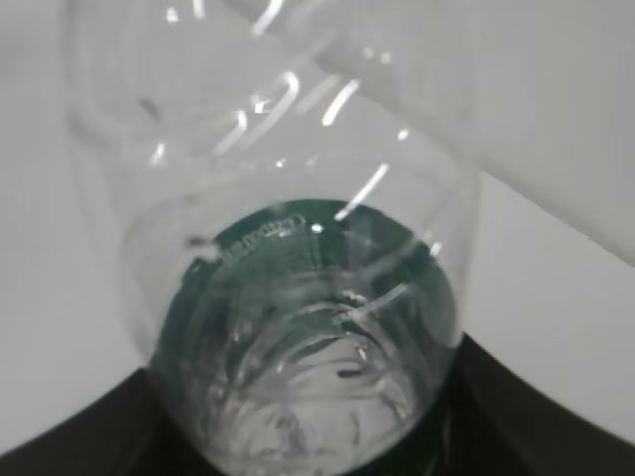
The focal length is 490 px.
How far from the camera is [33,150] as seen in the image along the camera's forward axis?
0.34 metres

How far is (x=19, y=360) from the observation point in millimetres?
254

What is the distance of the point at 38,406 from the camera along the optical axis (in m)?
0.24

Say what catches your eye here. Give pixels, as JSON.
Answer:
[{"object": "bottle", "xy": [299, 327]}]

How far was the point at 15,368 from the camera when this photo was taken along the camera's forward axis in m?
0.25

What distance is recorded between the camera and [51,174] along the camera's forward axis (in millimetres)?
332

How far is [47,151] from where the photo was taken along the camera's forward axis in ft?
1.12

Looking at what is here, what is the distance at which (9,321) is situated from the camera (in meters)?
0.26
